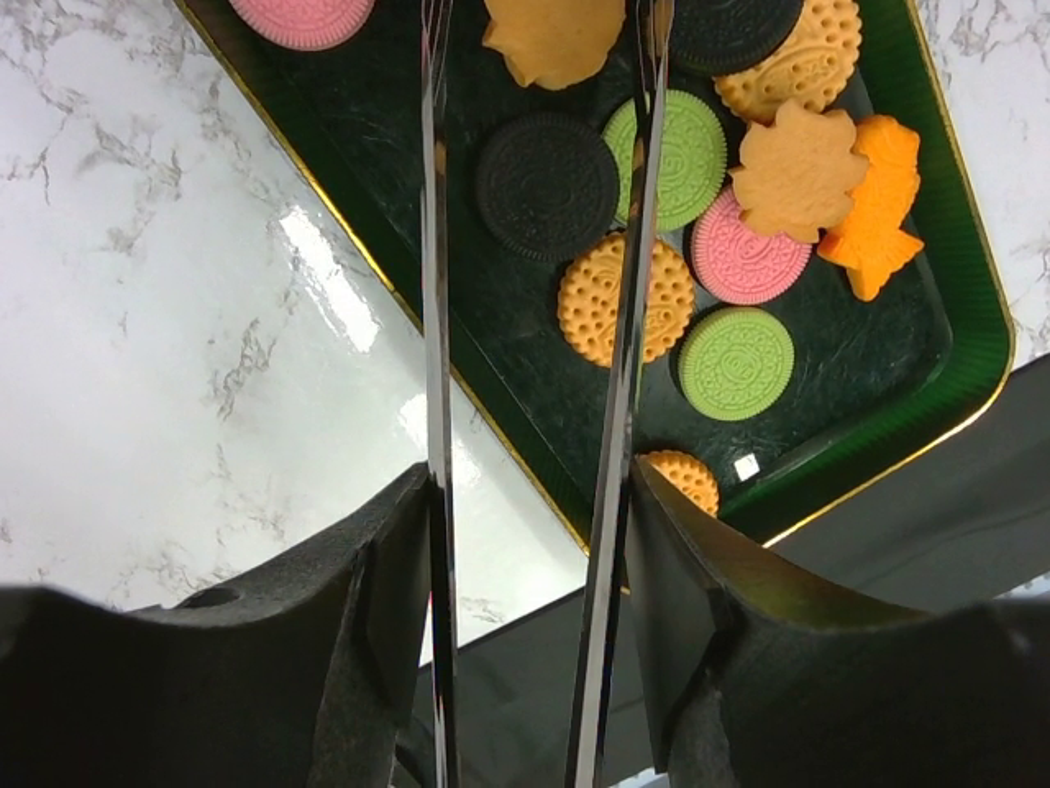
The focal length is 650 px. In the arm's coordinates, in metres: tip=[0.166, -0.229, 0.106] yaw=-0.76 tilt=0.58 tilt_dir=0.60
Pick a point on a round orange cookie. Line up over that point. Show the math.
Round orange cookie: pixel (680, 467)
Where the gripper would land: (496, 370)
Error right in the picture ≈ 0.070 m
Error up in the picture ≈ -0.040 m
Picture right, in the arm's axes = (cos(yaw), sin(yaw)) = (cos(-0.76), sin(-0.76)) = (0.725, -0.689)
Picture up, in the arm's axes = (-sin(yaw), cos(yaw)) = (0.689, 0.725)
Move = error right · picture right + error up · picture up = 0.070 · (0.725, -0.689) + (-0.040) · (0.689, 0.725) = (0.023, -0.077) m
Target = tip + move = (0.166, -0.229) + (0.023, -0.077) = (0.189, -0.306) m
Length of the move = √(0.023² + (-0.077)²) = 0.080 m
Already lined up (within 0.02 m)? 0.080 ≥ 0.02, so no
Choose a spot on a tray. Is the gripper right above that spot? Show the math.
Tray: pixel (898, 370)
Where the gripper would land: (496, 370)
Error right in the picture ≈ 0.165 m
Error up in the picture ≈ -0.008 m
Picture right, in the arm's axes = (cos(yaw), sin(yaw)) = (cos(-0.76), sin(-0.76)) = (0.725, -0.689)
Picture up, in the arm's axes = (-sin(yaw), cos(yaw)) = (0.689, 0.725)
Move = error right · picture right + error up · picture up = 0.165 · (0.725, -0.689) + (-0.008) · (0.689, 0.725) = (0.114, -0.119) m
Target = tip + move = (0.166, -0.229) + (0.114, -0.119) = (0.280, -0.348) m
Length of the move = √(0.114² + (-0.119)²) = 0.165 m
Lined up (within 0.02 m)? 0.165 ≥ 0.02, so no
